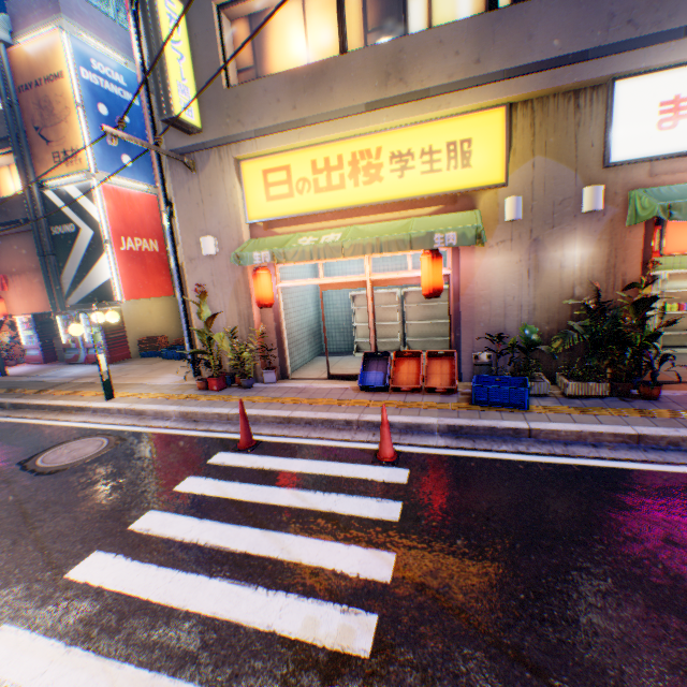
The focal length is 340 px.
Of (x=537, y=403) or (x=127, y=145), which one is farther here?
(x=127, y=145)

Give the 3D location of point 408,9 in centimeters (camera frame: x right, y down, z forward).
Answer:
(128, -658, 676)

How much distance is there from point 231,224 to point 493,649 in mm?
8498

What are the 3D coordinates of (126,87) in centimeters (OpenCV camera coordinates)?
(-855, -1007, 1352)

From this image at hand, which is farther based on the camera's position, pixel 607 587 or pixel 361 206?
pixel 361 206

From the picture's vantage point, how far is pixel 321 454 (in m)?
5.45

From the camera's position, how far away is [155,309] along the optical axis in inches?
579

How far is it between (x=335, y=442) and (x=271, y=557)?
2.43 meters

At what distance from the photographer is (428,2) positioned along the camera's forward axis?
6.64m

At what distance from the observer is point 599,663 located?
7.72ft

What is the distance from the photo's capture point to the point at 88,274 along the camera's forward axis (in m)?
13.1

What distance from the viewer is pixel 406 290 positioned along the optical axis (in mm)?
10039

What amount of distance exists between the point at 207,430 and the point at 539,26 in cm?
923

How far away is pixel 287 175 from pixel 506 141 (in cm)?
446

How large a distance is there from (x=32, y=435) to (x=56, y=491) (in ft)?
10.5

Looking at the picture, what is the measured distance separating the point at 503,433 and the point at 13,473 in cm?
802

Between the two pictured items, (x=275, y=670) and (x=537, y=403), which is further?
(x=537, y=403)

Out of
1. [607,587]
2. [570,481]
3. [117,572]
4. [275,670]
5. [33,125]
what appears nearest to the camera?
[275,670]

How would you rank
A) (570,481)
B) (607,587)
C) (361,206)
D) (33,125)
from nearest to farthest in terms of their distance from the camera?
(607,587)
(570,481)
(361,206)
(33,125)

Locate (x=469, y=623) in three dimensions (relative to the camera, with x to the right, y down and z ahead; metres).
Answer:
(0.99, 2.19, 2.69)

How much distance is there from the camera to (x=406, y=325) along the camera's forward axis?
10.7 meters

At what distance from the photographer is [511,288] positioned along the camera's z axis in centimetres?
695

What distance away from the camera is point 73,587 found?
333 cm
